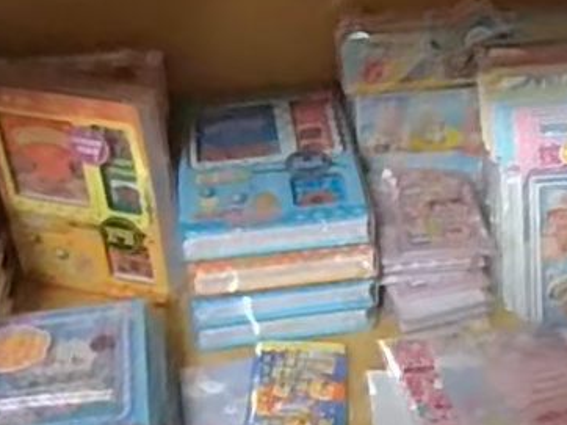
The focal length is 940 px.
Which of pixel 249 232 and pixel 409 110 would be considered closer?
pixel 249 232

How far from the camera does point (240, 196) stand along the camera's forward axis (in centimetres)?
53.7

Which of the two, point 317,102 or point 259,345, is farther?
point 317,102

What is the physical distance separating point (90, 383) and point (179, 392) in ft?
0.173

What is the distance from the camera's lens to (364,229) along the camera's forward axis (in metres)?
0.521

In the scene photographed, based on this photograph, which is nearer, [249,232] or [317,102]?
[249,232]

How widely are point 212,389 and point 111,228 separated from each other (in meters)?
0.116

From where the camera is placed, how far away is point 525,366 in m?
0.511

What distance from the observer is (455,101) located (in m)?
0.603

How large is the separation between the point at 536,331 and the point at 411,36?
0.201 meters

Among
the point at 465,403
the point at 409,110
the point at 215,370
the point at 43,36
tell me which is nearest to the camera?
the point at 465,403

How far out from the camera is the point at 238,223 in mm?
515

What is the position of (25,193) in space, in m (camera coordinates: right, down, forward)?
(-0.154, -0.012, 0.576)

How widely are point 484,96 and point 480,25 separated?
60 mm

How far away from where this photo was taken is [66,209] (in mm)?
575

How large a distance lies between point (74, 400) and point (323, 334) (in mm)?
153

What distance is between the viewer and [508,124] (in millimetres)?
542

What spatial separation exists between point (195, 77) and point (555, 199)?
326 millimetres

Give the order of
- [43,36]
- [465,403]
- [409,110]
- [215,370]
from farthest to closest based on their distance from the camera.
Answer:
[43,36] → [409,110] → [215,370] → [465,403]

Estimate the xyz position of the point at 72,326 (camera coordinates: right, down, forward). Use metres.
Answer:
(-0.115, 0.062, 0.527)

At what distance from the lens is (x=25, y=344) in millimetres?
516

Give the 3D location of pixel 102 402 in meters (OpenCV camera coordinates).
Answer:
(-0.091, 0.095, 0.484)

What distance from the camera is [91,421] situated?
1.547ft
